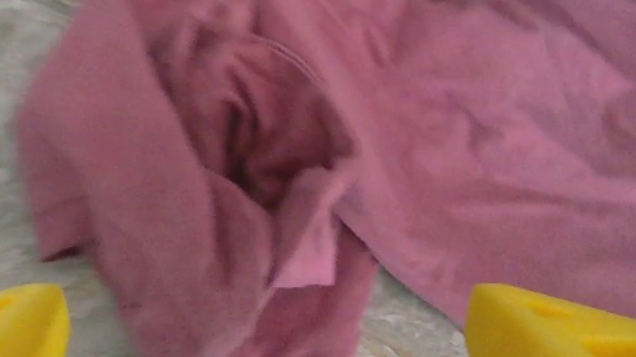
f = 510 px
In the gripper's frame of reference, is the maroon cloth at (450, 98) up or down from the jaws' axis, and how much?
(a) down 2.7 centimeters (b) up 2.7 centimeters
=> (a) down 2.7 centimeters
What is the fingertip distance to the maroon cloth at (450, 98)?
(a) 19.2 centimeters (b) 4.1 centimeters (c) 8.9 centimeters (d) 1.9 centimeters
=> (a) 19.2 centimeters
